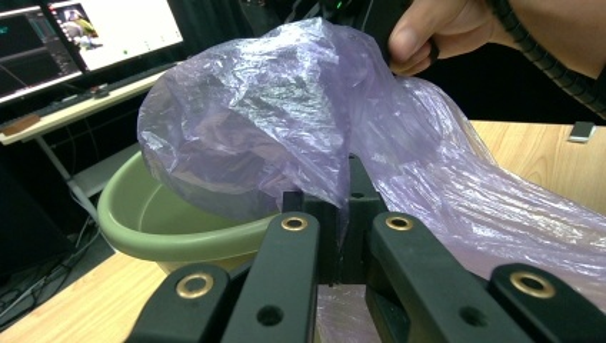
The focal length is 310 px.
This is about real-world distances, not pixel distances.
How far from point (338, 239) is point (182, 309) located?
0.153 feet

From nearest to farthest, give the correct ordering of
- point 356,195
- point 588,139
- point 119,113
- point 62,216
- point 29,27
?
point 356,195 → point 588,139 → point 29,27 → point 62,216 → point 119,113

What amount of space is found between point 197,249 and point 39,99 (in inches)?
75.34

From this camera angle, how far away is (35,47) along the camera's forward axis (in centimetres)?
147.0

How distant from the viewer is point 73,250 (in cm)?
154.9

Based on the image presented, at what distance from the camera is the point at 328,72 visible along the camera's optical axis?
111mm

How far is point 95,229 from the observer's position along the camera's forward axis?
180.9 centimetres

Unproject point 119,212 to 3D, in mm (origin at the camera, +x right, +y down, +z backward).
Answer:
(-112, 25, -188)

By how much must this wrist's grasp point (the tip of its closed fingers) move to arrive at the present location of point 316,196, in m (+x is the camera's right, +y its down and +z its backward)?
(-0.006, 0.000, 0.024)

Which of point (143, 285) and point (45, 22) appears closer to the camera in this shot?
point (143, 285)

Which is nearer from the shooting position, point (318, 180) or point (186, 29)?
point (318, 180)

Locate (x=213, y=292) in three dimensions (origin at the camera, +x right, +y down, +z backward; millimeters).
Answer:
(-16, 22, -55)

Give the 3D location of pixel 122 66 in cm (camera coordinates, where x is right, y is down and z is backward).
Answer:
(-103.2, -60.2, -175.7)

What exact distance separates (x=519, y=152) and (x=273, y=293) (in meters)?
0.500

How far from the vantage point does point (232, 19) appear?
2054 millimetres

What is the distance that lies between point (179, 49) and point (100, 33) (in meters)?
0.445

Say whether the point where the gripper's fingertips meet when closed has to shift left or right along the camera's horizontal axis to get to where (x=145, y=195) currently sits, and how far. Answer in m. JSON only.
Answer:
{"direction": "left", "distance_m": 0.129}

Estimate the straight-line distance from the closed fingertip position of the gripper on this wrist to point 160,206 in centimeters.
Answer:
18.1

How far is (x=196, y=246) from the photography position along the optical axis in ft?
0.423

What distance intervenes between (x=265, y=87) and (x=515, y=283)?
0.089 meters

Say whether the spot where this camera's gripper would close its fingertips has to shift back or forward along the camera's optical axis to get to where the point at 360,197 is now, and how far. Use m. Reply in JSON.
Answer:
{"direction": "back", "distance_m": 0.026}

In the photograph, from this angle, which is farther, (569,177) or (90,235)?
(90,235)

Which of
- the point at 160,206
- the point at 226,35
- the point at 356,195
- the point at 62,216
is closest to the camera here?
the point at 356,195

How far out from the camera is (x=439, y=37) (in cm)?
23.3

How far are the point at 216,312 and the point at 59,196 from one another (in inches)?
80.28

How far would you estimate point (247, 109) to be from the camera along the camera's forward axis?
0.103 metres

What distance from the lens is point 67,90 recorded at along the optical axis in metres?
1.593
